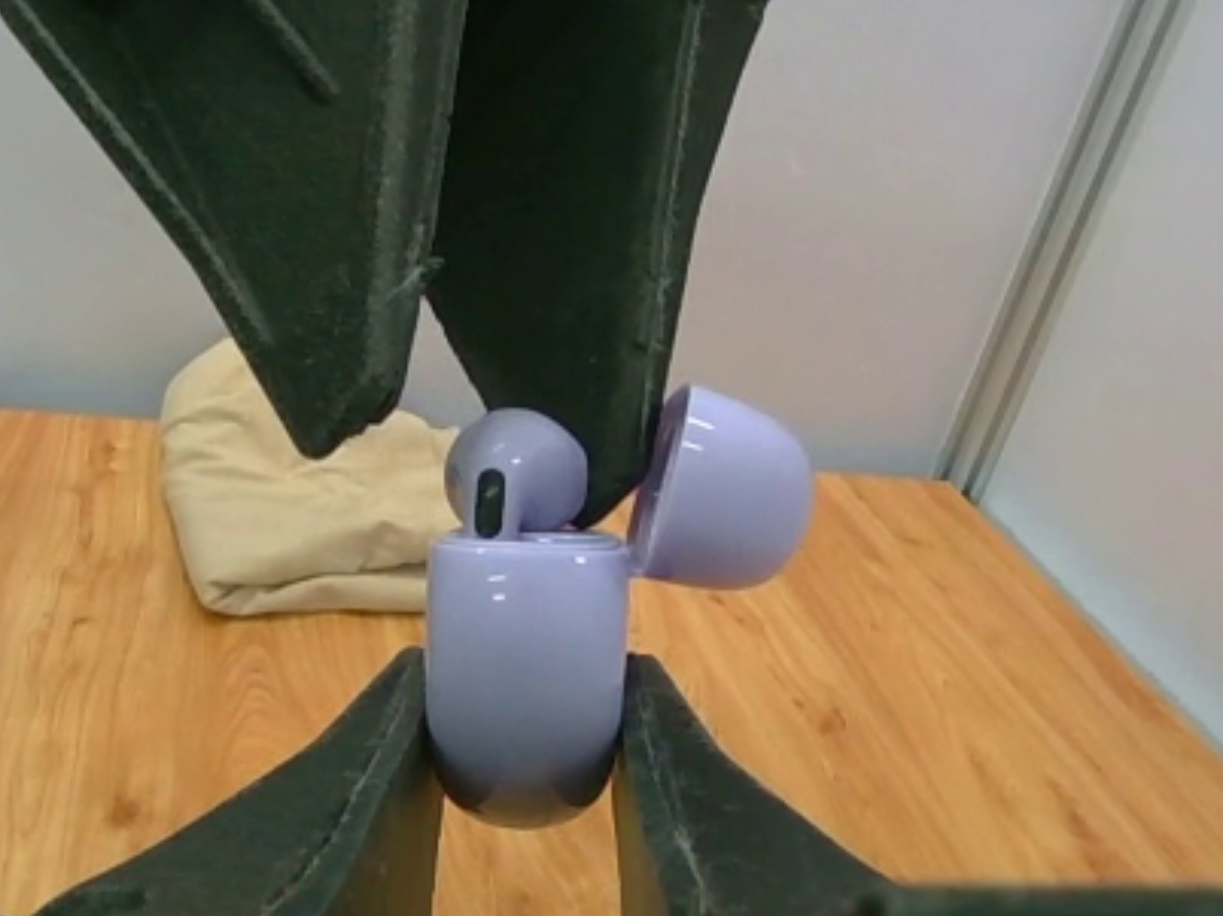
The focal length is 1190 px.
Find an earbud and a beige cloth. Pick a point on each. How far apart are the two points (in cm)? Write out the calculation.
Earbud: at (518, 470), depth ≈ 12.6 cm
Beige cloth: at (281, 534), depth ≈ 62.0 cm
Gap in the image plane ≈ 15.1 cm
Depth gap = 62.0 − 12.6 = 49.4 cm
Distance = √(gap in the image plane² + depth gap²) = √(15.1² + 49.4²) = 51.7 cm
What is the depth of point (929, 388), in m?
0.929
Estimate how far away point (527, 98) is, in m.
0.163
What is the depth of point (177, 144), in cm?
13.7
